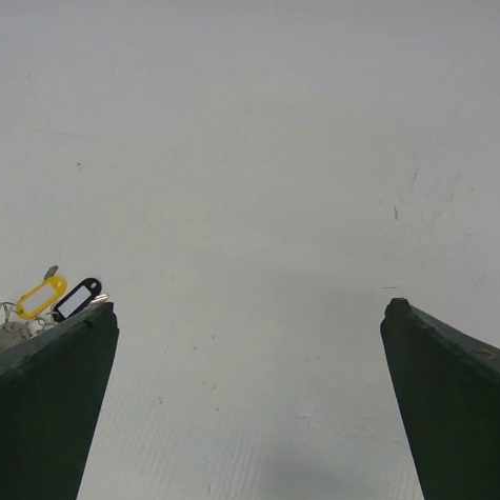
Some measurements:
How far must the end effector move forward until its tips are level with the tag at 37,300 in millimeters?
147 mm

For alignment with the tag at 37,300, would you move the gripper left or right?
Left

